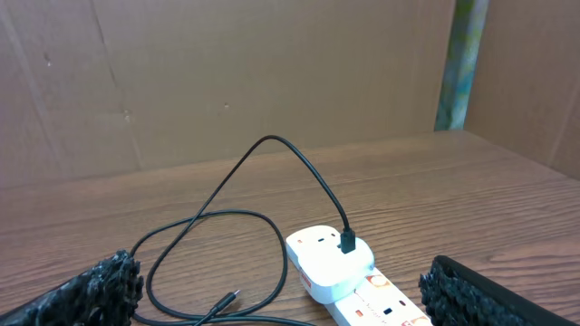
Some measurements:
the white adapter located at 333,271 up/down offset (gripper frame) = down: 5 inches
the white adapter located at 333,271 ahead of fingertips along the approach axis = 5 inches
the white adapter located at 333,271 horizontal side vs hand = right
